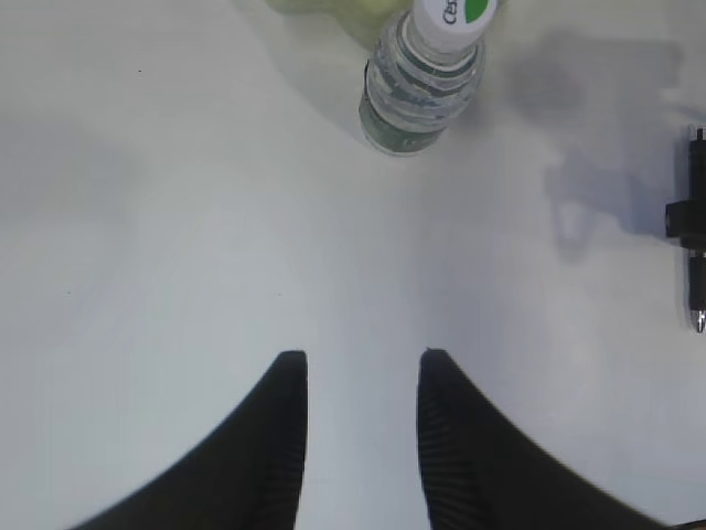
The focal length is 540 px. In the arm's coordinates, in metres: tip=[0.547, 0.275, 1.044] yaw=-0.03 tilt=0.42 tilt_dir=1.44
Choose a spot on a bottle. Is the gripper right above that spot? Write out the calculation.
Bottle: at (425, 66)
Spot straight below the gripper: (340, 314)
Offset right in the picture ≈ 0.035 m
Offset up in the picture ≈ 0.126 m
Picture right, in the arm's axes = (cos(yaw), sin(yaw)) = (cos(-0.03), sin(-0.03)) = (1.000, -0.030)
Picture up, in the arm's axes = (-sin(yaw), cos(yaw)) = (0.030, 1.000)
Move = offset right × picture right + offset up × picture up = 0.035 × (1.000, -0.030) + 0.126 × (0.030, 1.000) = (0.039, 0.125) m
Target = tip + move = (0.547, 0.275) + (0.039, 0.125) = (0.586, 0.400) m
Length of the move = √(0.039² + 0.125²) = 0.131 m
Lined up (within 0.02 m)? 0.131 ≥ 0.02, so no
